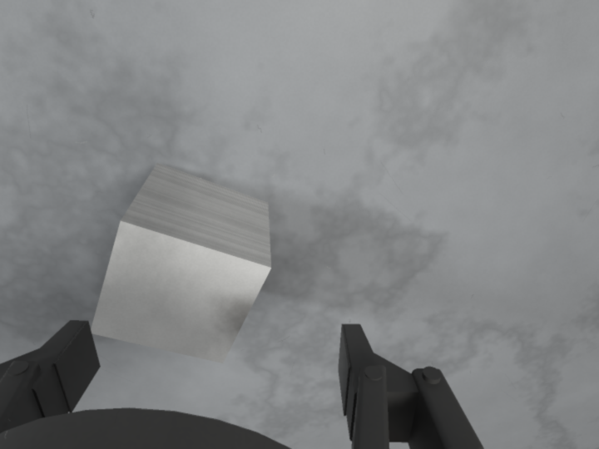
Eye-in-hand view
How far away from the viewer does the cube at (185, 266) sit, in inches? 5.6 in.
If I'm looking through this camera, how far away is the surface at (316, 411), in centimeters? 28.4 cm.
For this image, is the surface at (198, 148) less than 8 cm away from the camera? No.
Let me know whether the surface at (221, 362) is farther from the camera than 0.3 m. No.
